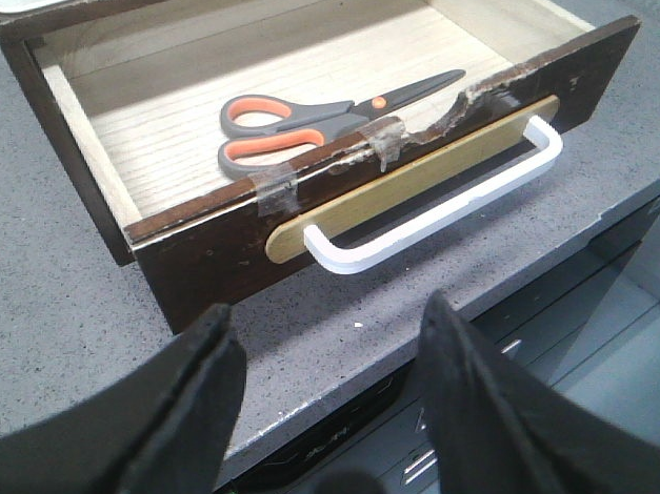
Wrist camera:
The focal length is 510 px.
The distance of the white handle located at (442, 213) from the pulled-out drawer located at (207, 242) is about 12.0 cm.
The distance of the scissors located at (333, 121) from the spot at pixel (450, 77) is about 10.5 cm.
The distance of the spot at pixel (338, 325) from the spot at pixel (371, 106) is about 16.3 cm.
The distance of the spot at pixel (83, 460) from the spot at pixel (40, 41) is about 29.7 cm.
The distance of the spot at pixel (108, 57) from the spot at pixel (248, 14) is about 11.8 cm.
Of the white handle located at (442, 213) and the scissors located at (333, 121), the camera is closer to the white handle.
